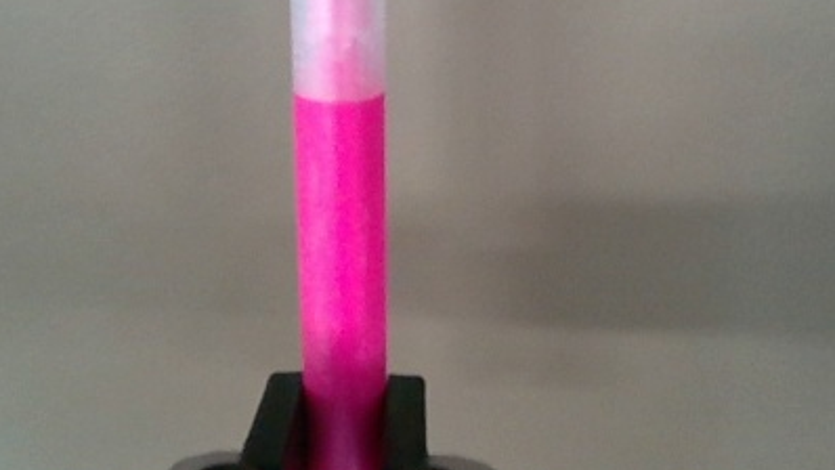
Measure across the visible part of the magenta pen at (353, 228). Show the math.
Actual size ≈ 1.4 cm
Edge pixels: (298, 228), (384, 228)
Size in the image = 384 - 298 = 86 px
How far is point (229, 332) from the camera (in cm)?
22.9
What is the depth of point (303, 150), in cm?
12.9
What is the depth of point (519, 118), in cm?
18.7
